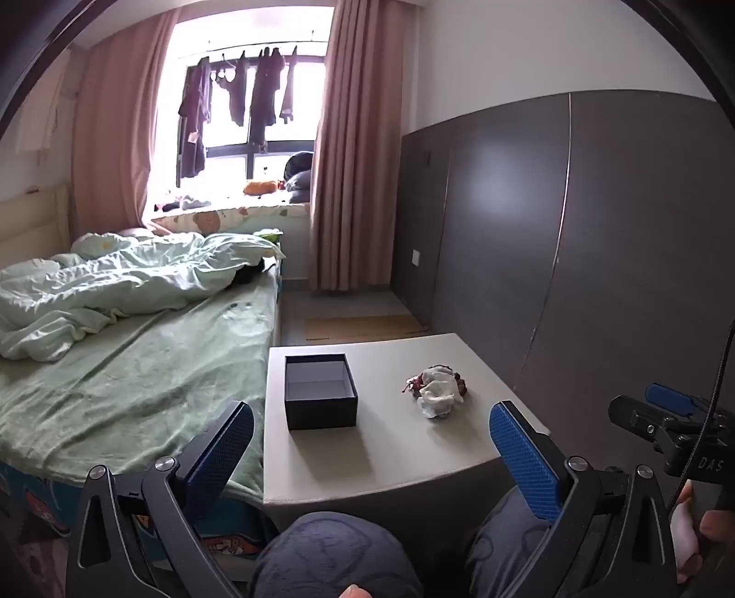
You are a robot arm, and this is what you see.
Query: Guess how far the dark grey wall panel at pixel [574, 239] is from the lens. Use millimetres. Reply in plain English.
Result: From the lens, the dark grey wall panel at pixel [574, 239] is about 611 mm away.
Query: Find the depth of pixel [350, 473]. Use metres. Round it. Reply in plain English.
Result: The distance between the lens and pixel [350, 473] is 0.32 m.
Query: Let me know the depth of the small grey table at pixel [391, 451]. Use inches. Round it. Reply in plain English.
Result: The small grey table at pixel [391, 451] sits 14 in from the camera.
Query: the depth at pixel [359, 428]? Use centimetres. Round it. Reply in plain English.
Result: The camera sees pixel [359, 428] at a depth of 40 cm.
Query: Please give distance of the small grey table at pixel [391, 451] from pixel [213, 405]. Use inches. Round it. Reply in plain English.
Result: Measured in 3D, the distance from the small grey table at pixel [391, 451] to pixel [213, 405] is 11 in.
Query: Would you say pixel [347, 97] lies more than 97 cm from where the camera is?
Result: yes
